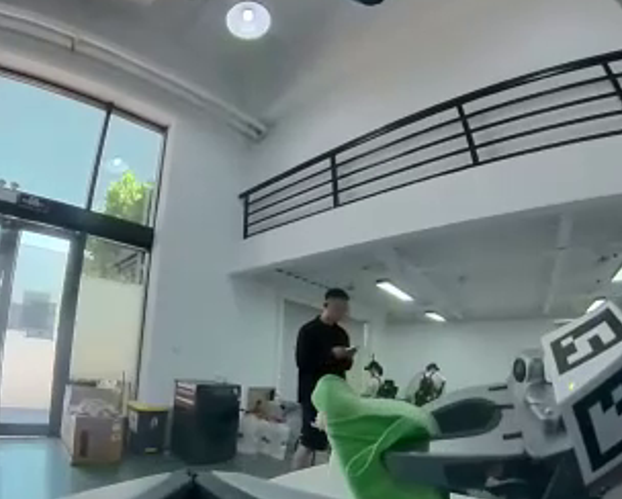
<question>Give me the range from the camera to the cloth at pixel [375, 440]. Give it in centimeters. Number only.</question>
<answer>22</answer>
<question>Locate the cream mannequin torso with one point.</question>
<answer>not found</answer>
<question>How much more remote from the camera is the surface at [217, 275] than the surface at [438, 129] in centimeters? Number only.</question>
<answer>73</answer>
